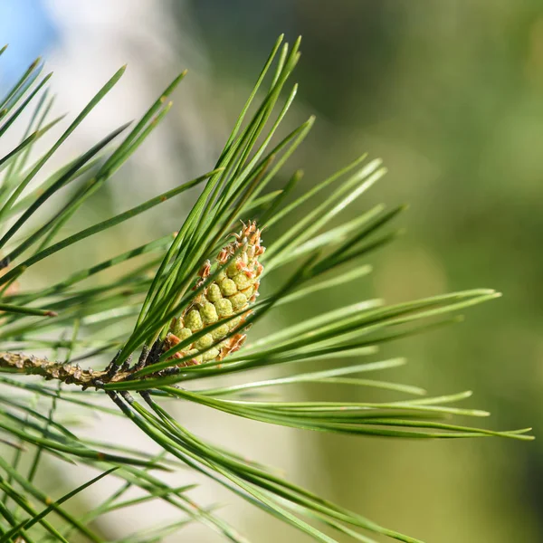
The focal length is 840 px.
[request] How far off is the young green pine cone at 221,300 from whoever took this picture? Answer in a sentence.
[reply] It's about 0.138 metres away.
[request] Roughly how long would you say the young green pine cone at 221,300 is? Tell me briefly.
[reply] 0.025 metres.
